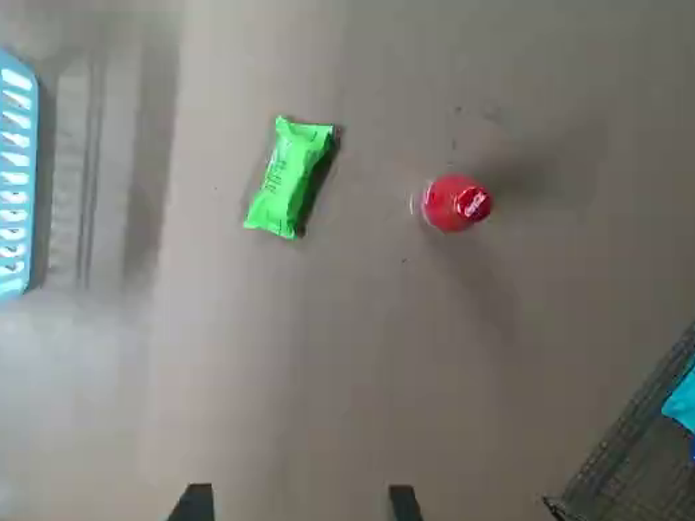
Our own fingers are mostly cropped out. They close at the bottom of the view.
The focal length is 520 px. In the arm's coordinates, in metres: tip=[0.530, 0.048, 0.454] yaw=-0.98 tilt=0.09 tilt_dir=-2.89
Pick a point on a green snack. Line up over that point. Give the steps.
Green snack: at (300, 143)
Going straight down, the gripper lands at: (337, 291)
Error right in the image ≈ -0.035 m
Error up in the image ≈ 0.158 m
Image right, in the arm's axes = (cos(yaw), sin(yaw)) = (cos(-0.98), sin(-0.98)) = (0.557, -0.830)
Image up, in the arm's axes = (-sin(yaw), cos(yaw)) = (0.830, 0.557)
Move = error right · image right + error up · image up = -0.035 · (0.557, -0.830) + 0.158 · (0.830, 0.557) = (0.112, 0.117) m
Goal = tip + move = (0.530, 0.048) + (0.112, 0.117) = (0.642, 0.165) m
Distance to move = √(0.112² + 0.117²) = 0.162 m
Lined up before the move (within 0.02 m)? 0.162 ≥ 0.02, so no
